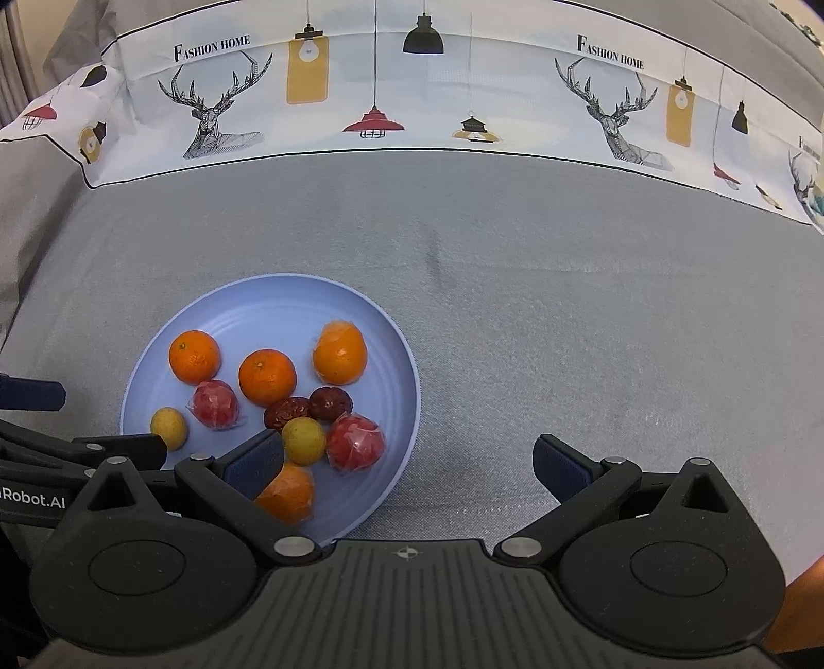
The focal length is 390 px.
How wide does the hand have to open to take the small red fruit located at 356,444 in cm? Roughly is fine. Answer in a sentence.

Width-wise, the small red fruit located at 356,444 comes in at 3 cm.

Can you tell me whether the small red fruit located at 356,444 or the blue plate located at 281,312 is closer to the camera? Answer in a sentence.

The small red fruit located at 356,444 and the blue plate located at 281,312 differ in depth, and the closer of them is the small red fruit.

